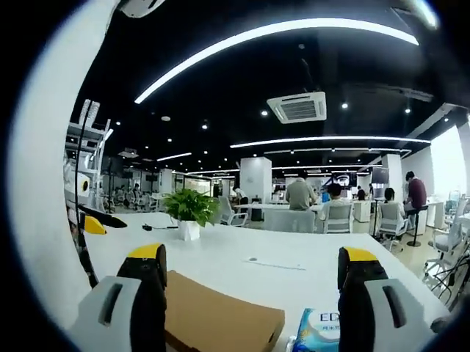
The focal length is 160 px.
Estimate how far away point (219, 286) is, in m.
0.415
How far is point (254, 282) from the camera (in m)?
0.448
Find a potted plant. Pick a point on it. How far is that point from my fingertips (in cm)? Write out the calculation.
Where the fingertips would meet: pixel (260, 243), depth ≈ 12.8 cm
Potted plant: pixel (193, 208), depth ≈ 87.1 cm
Ahead = object depth − fingertip depth = 87.1 − 12.8 = 74.3 cm
Right of the fingertips ≈ -33.2 cm
Down from the fingertips ≈ 11.6 cm
Straight-line distance = √(ahead² + right² + down²) = √(74.3² + (-33.2)² + 11.6²) = 82.2 cm
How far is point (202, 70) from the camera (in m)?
1.932
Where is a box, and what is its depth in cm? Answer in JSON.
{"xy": [214, 311], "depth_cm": 19.8}
